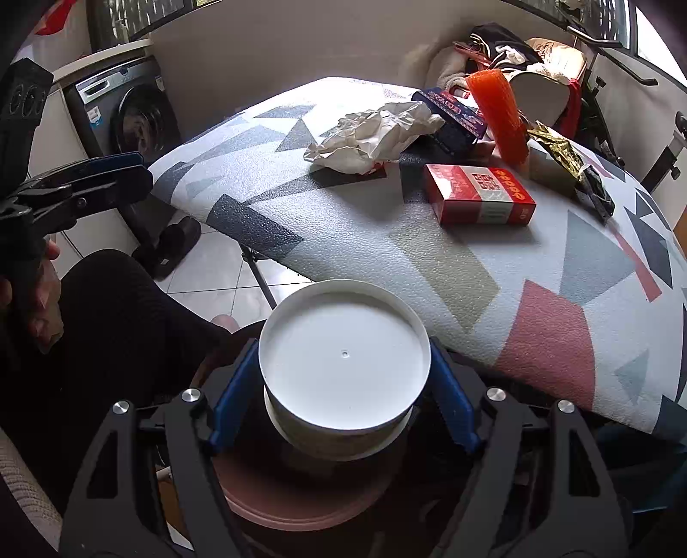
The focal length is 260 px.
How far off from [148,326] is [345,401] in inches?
10.34

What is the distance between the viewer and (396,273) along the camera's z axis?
165 millimetres

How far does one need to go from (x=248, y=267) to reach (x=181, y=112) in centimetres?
98.2

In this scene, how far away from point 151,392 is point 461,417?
289mm

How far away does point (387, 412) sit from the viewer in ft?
0.279

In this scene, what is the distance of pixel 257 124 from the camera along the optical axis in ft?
1.231

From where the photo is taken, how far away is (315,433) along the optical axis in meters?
0.095

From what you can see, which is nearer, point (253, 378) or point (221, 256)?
point (253, 378)

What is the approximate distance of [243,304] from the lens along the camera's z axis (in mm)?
754

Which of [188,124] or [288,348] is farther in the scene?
[188,124]

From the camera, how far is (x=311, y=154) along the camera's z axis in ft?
0.805

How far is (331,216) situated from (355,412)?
0.499 feet

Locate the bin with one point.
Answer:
(301, 494)

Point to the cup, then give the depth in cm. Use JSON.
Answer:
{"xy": [344, 365], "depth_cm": 10.2}

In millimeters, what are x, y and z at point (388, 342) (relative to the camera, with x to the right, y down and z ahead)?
(19, 29, 110)

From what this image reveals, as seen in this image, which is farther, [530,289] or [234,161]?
[234,161]

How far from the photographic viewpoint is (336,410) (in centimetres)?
8.6

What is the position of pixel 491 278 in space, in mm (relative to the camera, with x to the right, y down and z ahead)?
(98, 2, 155)

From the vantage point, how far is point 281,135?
1.078 ft
